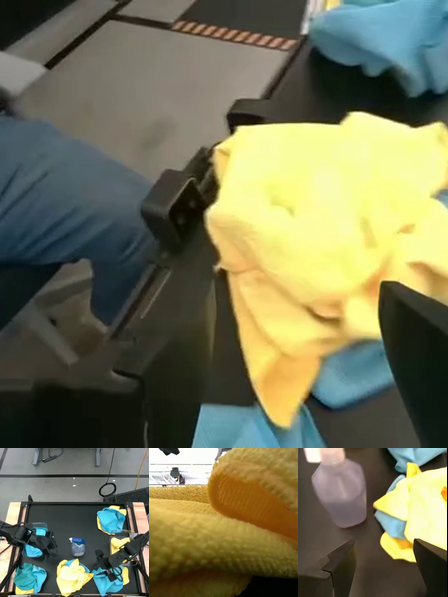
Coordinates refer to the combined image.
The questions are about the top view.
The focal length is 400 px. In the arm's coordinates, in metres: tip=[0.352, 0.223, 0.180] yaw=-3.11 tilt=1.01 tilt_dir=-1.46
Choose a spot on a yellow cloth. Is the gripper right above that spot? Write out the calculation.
Yellow cloth: at (341, 236)
Where the gripper would land: (316, 421)
Offset right in the picture ≈ 0.024 m
Offset up in the picture ≈ 0.093 m
Picture right, in the arm's axes = (cos(yaw), sin(yaw)) = (cos(-3.11), sin(-3.11)) = (-1.000, -0.032)
Picture up, in the arm's axes = (-sin(yaw), cos(yaw)) = (0.032, -1.000)
Move = offset right * picture right + offset up * picture up = 0.024 * (-1.000, -0.032) + 0.093 * (0.032, -1.000) = (-0.021, -0.094) m
Goal = tip + move = (0.352, 0.223) + (-0.021, -0.094) = (0.331, 0.129) m
Length of the move = sqrt((-0.021)^2 + (-0.094)^2) = 0.096 m
Lined up (within 0.02 m)? 0.096 >= 0.02, so no
